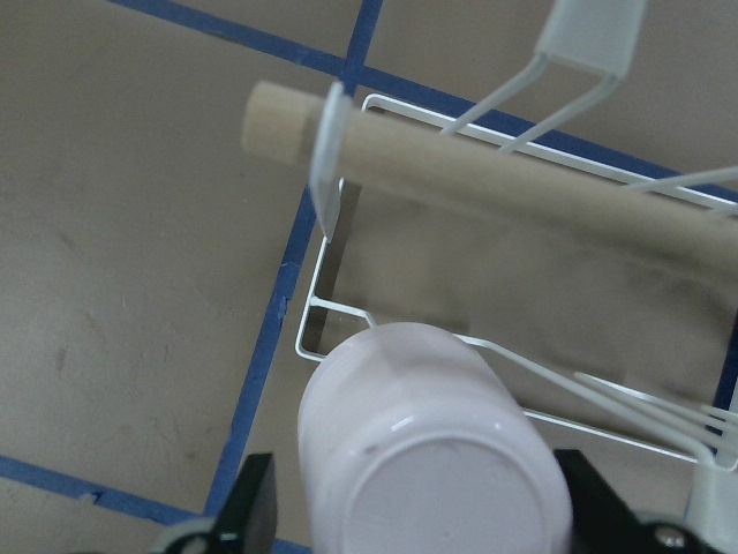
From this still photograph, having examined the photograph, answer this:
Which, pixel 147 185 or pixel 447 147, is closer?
pixel 447 147

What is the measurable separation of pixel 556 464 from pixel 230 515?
0.072 m

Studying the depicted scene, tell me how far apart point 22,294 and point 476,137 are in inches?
9.31

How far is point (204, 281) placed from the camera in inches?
10.45

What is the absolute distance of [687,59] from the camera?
0.279 meters

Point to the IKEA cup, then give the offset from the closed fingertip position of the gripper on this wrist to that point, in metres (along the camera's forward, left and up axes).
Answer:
(427, 461), offset (-0.049, 0.000, 0.019)

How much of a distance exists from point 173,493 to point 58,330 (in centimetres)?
9.8

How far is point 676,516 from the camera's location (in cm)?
27.6

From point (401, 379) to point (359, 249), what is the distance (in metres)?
0.144

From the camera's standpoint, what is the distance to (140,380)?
0.263 meters

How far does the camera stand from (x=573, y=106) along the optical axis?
27.5 centimetres

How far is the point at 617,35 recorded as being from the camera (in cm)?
11.6

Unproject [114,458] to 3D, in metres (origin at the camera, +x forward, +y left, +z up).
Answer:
(0.262, 0.126, -0.089)

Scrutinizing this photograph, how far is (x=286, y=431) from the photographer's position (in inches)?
10.50

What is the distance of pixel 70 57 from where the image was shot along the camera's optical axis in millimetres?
263

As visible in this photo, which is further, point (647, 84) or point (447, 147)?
point (647, 84)

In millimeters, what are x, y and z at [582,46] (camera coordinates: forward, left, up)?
(116, -46, 50)
